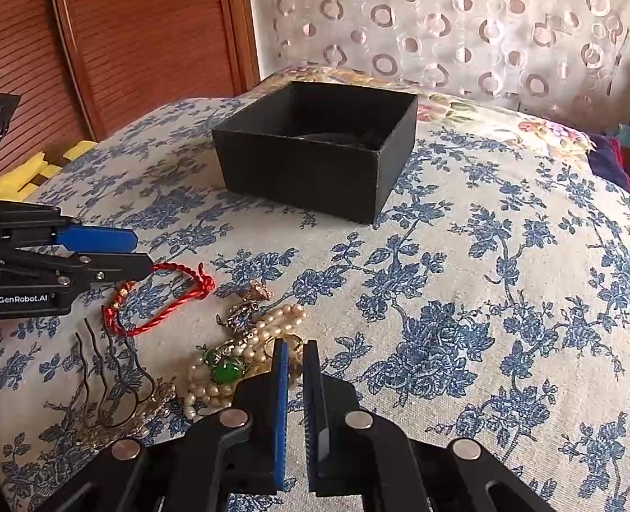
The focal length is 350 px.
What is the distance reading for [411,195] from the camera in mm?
260

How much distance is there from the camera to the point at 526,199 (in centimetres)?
25.5

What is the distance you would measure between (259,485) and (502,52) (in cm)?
218.1

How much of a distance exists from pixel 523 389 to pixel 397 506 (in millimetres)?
130

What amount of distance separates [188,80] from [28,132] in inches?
24.49

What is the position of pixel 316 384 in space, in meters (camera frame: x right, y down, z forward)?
(0.001, 0.037, 0.094)

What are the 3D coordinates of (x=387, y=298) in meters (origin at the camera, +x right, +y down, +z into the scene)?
(0.040, 0.024, 0.190)

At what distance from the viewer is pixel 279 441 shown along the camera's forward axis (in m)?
0.074

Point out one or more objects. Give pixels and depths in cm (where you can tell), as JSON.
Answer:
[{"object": "metal hair comb", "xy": [118, 392], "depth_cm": 15.1}, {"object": "green stone", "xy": [236, 364], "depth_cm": 15.5}, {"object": "red cord bracelet", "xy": [163, 303]}]

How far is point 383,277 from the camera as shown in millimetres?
202

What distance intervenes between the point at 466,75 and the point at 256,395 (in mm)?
2171

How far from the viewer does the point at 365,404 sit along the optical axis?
5.79 inches

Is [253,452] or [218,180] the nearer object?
[253,452]

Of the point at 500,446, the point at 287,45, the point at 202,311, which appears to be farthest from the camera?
the point at 287,45

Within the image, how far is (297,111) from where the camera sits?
324 millimetres

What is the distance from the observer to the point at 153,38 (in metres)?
0.871

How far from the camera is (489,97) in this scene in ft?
5.663

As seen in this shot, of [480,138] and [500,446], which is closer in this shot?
[500,446]
